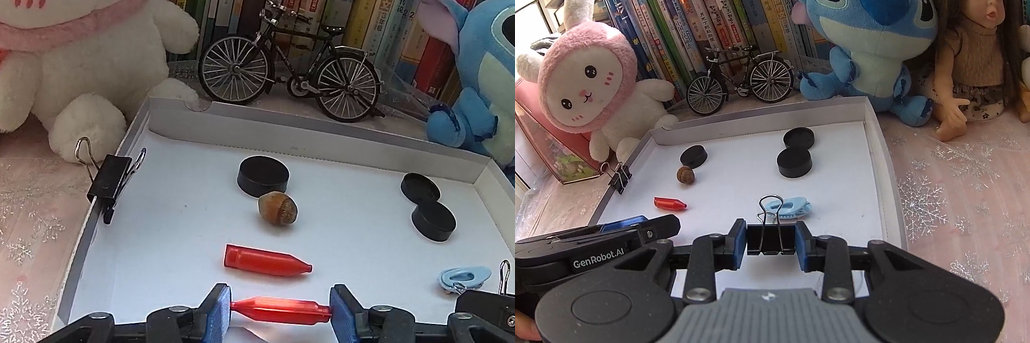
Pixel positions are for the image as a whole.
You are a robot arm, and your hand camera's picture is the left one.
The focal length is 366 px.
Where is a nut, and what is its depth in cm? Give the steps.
Location: (278, 208)
Endpoints: (258, 208), (297, 208)
Size in pixels = 297 − 258 = 39 px
Physical size ≈ 2.2 cm
Distance = focal length × physical size ÷ size in pixels = 366 × 2.2 ÷ 39 = 20.6 cm
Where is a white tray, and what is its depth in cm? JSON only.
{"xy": [382, 136], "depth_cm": 27.6}
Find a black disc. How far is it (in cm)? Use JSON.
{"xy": [263, 176], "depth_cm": 23.5}
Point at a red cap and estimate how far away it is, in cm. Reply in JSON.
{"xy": [281, 309], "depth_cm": 15.5}
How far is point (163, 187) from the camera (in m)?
0.219
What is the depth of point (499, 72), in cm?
25.7
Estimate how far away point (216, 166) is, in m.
0.247
